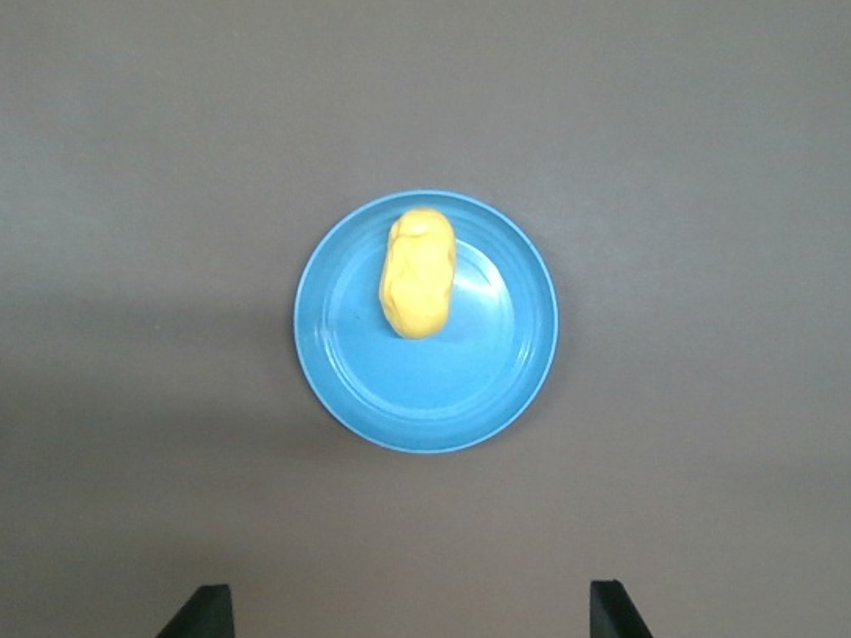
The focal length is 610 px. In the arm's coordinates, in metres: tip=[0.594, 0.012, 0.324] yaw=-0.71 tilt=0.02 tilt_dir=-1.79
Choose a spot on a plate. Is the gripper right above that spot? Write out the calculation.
Plate: at (442, 392)
Where the gripper would land: (429, 393)
Offset right in the picture ≈ 0.010 m
Offset up in the picture ≈ 0.001 m
Picture right, in the arm's axes = (cos(yaw), sin(yaw)) = (cos(-0.71), sin(-0.71)) = (0.758, -0.652)
Picture up, in the arm's axes = (-sin(yaw), cos(yaw)) = (0.652, 0.758)
Move = offset right × picture right + offset up × picture up = 0.010 × (0.758, -0.652) + 0.001 × (0.652, 0.758) = (0.008, -0.006) m
Target = tip + move = (0.594, 0.012) + (0.008, -0.006) = (0.602, 0.006) m
Distance to move = √(0.008² + (-0.006)²) = 0.010 m
Lined up (within 0.02 m)? 0.010 < 0.02, so yes
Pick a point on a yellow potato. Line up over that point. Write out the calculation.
Yellow potato: at (419, 275)
Where the gripper would land: (429, 393)
Offset right in the picture ≈ -0.004 m
Offset up in the picture ≈ 0.091 m
Picture right, in the arm's axes = (cos(yaw), sin(yaw)) = (cos(-0.71), sin(-0.71)) = (0.758, -0.652)
Picture up, in the arm's axes = (-sin(yaw), cos(yaw)) = (0.652, 0.758)
Move = offset right × picture right + offset up × picture up = -0.004 × (0.758, -0.652) + 0.091 × (0.652, 0.758) = (0.056, 0.072) m
Target = tip + move = (0.594, 0.012) + (0.056, 0.072) = (0.650, 0.084) m
Distance to move = √(0.056² + 0.072²) = 0.091 m
Lined up before moving (within 0.02 m)? 0.091 ≥ 0.02, so no
